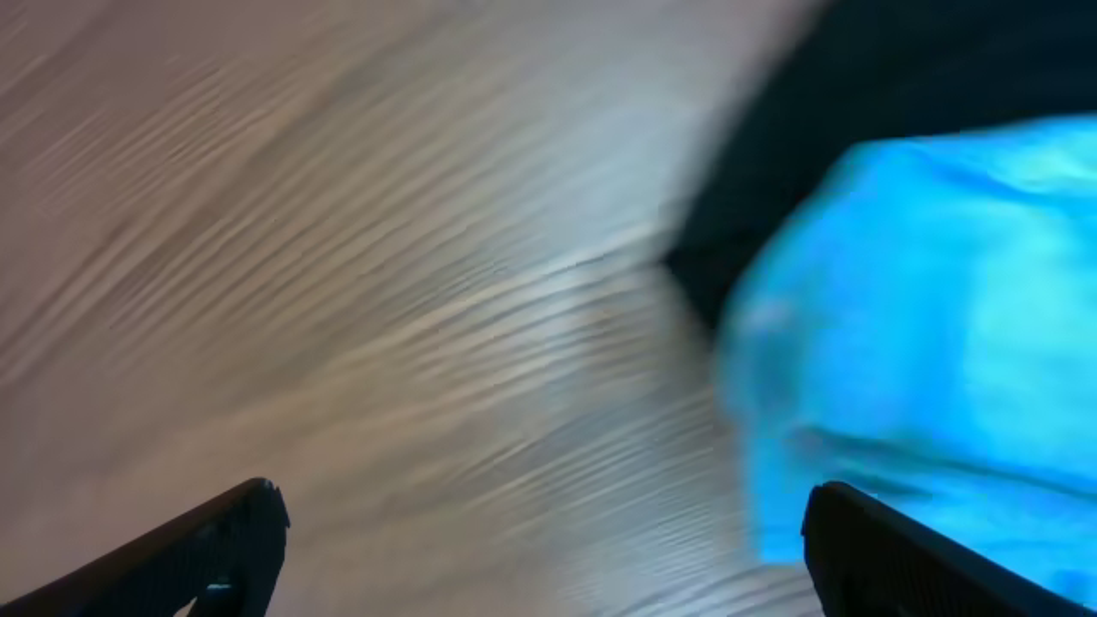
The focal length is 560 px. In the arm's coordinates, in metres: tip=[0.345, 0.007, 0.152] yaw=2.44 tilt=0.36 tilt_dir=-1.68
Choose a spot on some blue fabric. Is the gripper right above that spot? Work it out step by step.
Blue fabric: pixel (909, 369)
Going straight down, the gripper lands at: (619, 340)
Gap right in the image: about 0.111 m
Gap up in the image: about -0.003 m
Image right, in the arm's axes = (cos(yaw), sin(yaw)) = (cos(2.44), sin(2.44)) = (-0.764, 0.645)
Image up, in the arm's axes = (-sin(yaw), cos(yaw)) = (-0.645, -0.764)
Move = gap right * image right + gap up * image up = 0.111 * (-0.764, 0.645) + (-0.003) * (-0.645, -0.764) = (-0.083, 0.074) m
Goal = tip + move = (0.345, 0.007) + (-0.083, 0.074) = (0.262, 0.081) m
Length of the move = sqrt((-0.083)^2 + 0.074^2) = 0.111 m
Lined up (within 0.02 m)? 0.111 >= 0.02, so no
